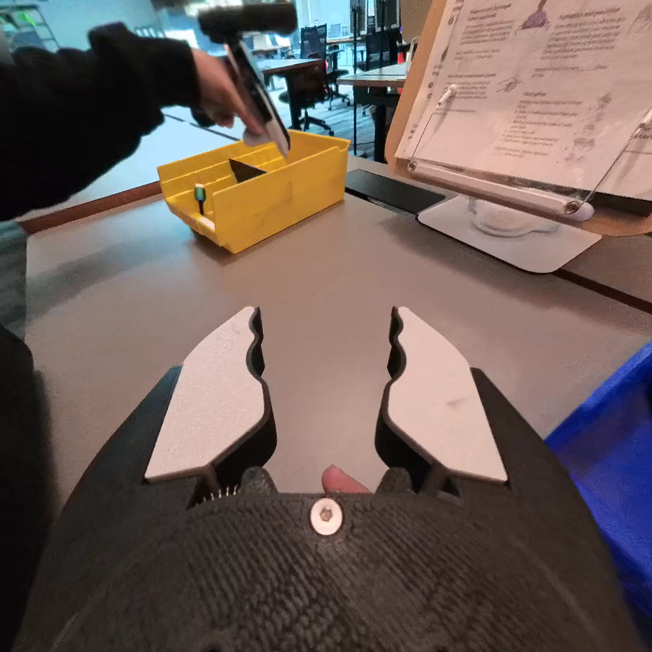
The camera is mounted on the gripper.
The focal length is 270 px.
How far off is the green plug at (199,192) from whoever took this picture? 52.0 centimetres
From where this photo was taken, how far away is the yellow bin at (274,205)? 45.1 centimetres
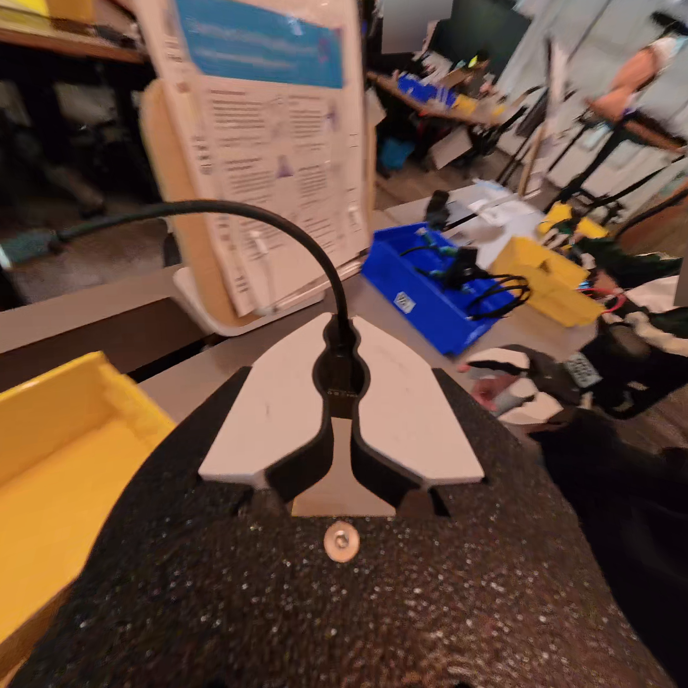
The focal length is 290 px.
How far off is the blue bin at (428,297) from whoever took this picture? 55.2 centimetres
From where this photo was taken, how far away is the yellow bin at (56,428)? 27.5 centimetres
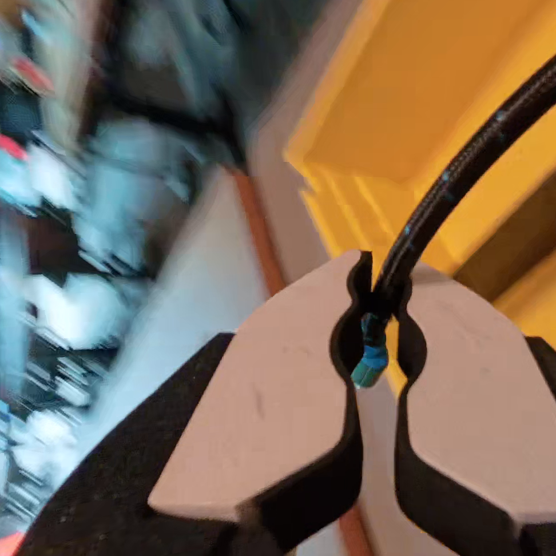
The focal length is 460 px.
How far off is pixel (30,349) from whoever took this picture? 339.7 centimetres
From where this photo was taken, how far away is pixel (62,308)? 402.8 centimetres
